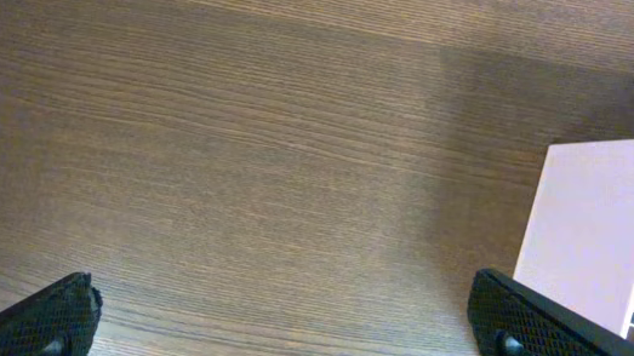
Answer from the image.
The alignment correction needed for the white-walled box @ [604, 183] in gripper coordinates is 19 cm to the right and 5 cm down.
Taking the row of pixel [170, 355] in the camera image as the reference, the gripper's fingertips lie above it.
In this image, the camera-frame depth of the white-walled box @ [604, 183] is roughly 24 cm.
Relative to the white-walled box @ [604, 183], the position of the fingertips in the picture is lower.
